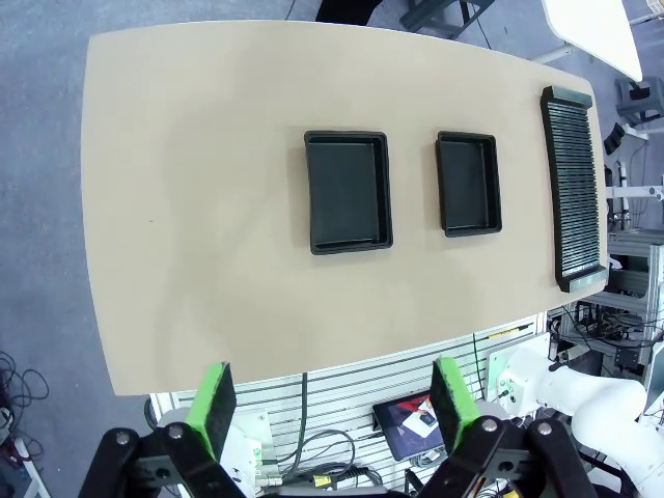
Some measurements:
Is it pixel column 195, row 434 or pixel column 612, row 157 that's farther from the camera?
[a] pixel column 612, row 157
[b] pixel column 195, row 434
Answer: [a]
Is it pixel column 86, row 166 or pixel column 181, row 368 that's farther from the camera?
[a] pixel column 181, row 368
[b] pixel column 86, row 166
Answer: [a]
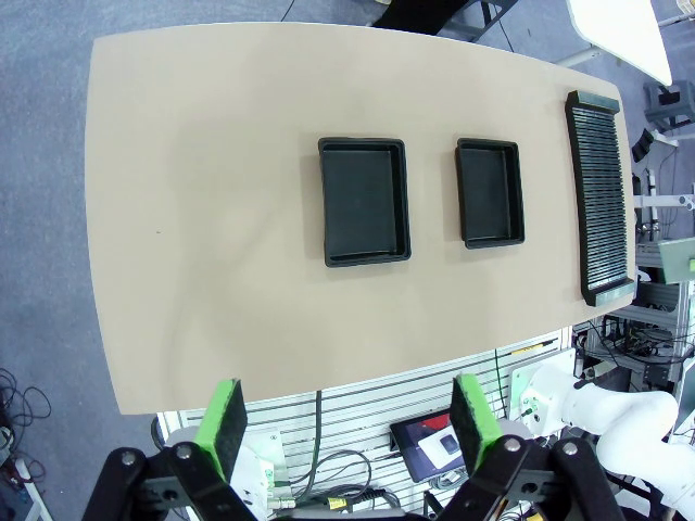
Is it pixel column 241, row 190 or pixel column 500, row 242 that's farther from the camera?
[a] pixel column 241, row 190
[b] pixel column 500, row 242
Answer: [b]
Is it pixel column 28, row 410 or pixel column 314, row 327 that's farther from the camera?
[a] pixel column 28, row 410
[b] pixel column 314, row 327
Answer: [a]
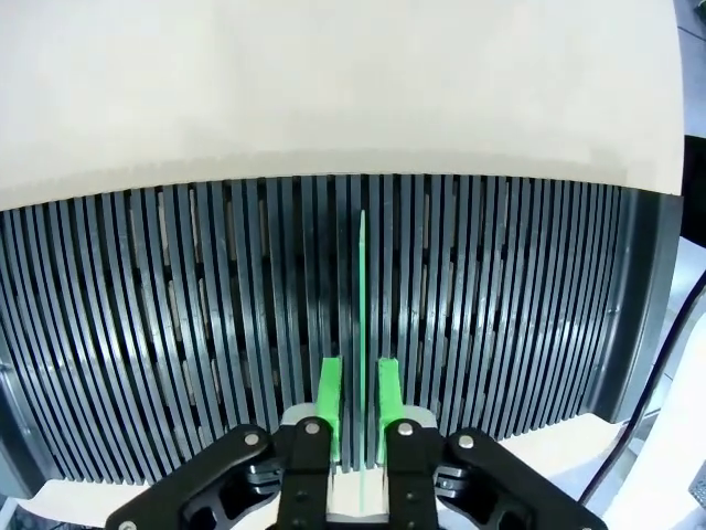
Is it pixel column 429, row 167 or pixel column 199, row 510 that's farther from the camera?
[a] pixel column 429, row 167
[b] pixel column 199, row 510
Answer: [a]
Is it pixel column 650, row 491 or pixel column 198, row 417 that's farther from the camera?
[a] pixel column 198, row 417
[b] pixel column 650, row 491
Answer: [b]
